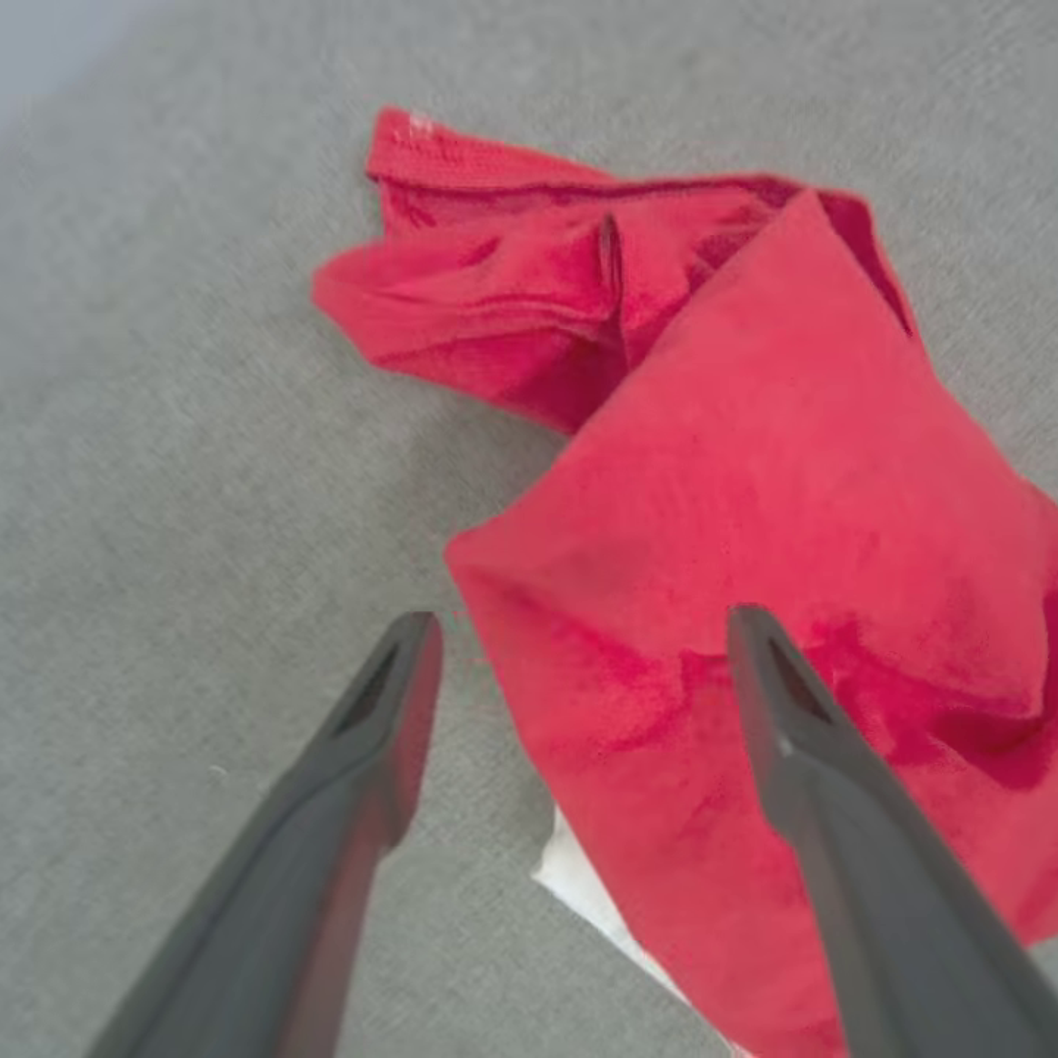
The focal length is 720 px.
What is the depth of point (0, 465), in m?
0.207
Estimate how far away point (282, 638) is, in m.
0.203
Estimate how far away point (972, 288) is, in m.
0.217
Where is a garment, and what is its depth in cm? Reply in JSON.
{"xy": [804, 516], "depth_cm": 13.6}
